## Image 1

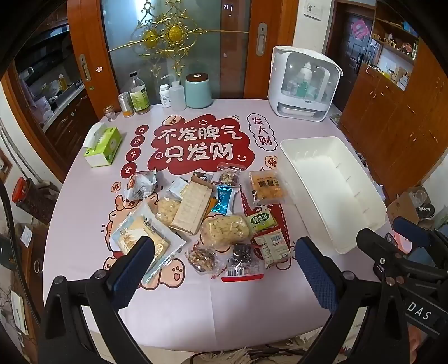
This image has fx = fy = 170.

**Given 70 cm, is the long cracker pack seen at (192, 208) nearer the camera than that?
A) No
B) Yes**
B

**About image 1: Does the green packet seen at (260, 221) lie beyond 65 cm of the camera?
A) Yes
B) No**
B

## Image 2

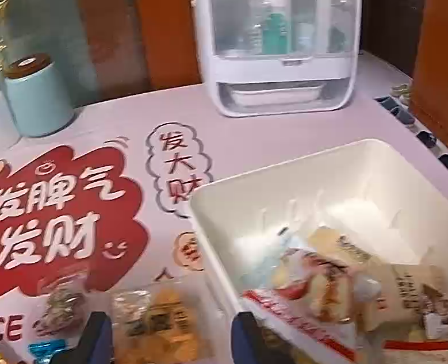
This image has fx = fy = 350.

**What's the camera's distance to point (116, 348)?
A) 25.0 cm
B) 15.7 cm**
A

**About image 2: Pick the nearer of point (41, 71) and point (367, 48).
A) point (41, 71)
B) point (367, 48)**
A

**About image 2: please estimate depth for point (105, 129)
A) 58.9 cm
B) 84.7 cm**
A

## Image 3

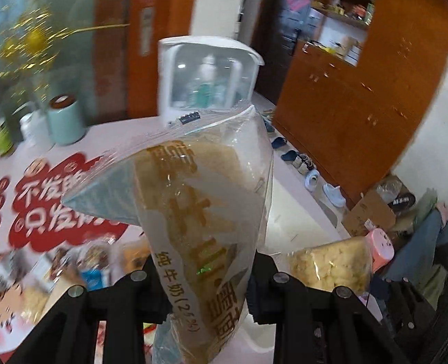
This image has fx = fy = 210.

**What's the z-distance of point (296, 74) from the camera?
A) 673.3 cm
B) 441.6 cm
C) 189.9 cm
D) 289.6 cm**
C

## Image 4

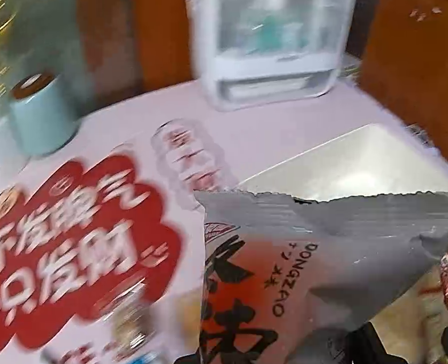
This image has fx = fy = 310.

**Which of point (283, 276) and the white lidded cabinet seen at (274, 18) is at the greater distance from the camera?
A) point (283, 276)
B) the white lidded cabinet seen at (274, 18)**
B

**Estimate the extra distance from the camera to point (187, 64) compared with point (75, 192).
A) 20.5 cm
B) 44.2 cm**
A

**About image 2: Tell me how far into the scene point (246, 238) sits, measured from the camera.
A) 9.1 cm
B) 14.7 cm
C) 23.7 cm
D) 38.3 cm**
D

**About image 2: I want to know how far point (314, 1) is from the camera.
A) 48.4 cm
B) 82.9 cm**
A

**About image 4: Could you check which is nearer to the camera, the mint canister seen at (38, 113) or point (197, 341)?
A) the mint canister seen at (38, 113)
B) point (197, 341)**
B

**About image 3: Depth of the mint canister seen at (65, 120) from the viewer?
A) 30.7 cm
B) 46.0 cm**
B

